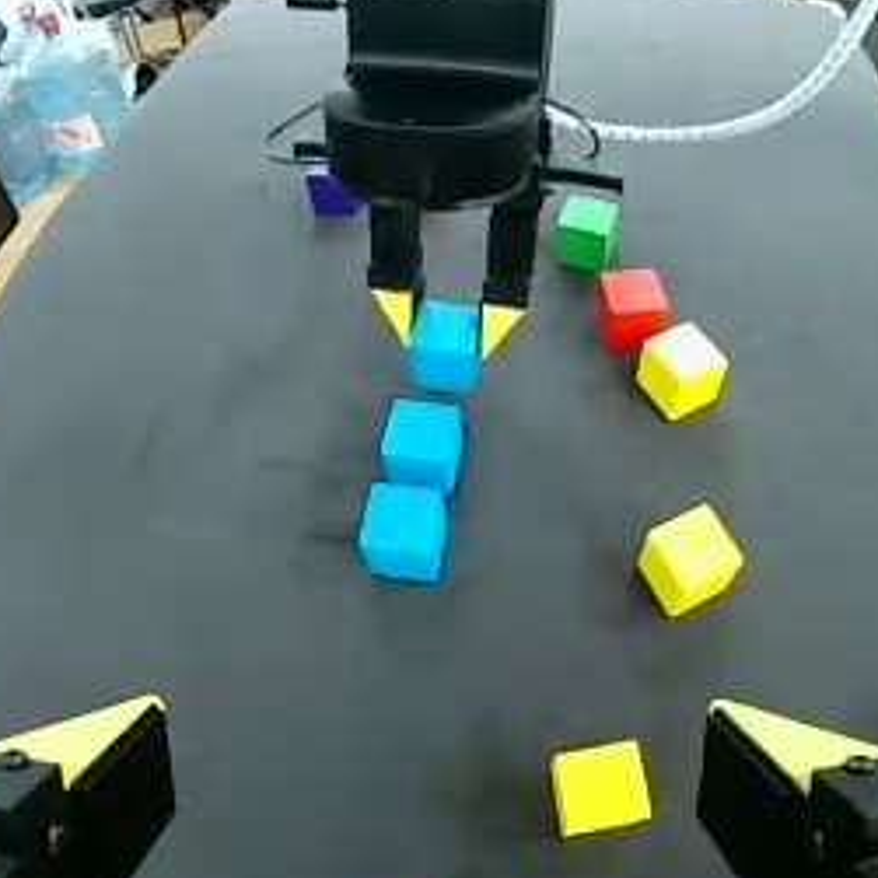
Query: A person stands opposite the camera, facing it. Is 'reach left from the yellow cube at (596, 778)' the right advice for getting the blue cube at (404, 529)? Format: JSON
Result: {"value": "no"}
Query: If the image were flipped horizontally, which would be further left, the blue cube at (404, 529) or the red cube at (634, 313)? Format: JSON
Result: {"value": "the red cube"}
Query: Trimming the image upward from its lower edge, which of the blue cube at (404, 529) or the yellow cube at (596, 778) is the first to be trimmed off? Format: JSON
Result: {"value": "the yellow cube"}
